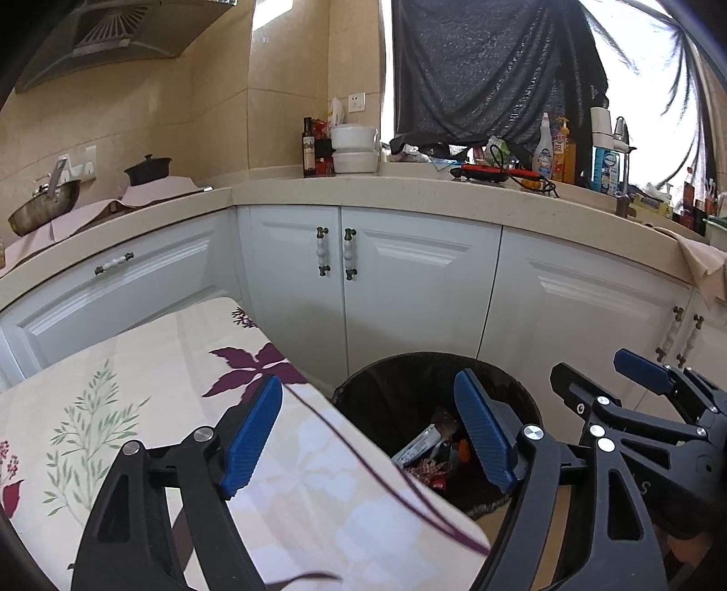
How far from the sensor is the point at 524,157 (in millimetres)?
764

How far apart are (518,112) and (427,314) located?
0.871 m

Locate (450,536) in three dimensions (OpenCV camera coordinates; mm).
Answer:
(54, 152, 130)

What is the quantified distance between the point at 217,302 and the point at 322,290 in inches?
12.36

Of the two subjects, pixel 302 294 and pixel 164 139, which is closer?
pixel 302 294

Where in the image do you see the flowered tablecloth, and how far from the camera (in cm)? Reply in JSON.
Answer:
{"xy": [136, 378], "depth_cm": 24.9}

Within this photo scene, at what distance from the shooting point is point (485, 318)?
0.516 meters

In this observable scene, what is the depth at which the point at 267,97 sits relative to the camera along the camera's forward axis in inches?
29.63

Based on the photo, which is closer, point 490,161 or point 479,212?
point 479,212

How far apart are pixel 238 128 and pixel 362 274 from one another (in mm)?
724

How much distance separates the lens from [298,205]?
0.630 m

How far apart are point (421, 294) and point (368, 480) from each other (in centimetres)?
43.6

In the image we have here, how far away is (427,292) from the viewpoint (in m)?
0.561

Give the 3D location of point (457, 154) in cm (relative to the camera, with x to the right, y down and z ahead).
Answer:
(32.4, -54.5, 86.8)

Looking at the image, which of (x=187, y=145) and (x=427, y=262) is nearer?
(x=427, y=262)

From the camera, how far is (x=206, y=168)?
933 mm

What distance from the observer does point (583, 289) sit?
384mm

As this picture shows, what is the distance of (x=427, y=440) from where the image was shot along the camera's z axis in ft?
1.238
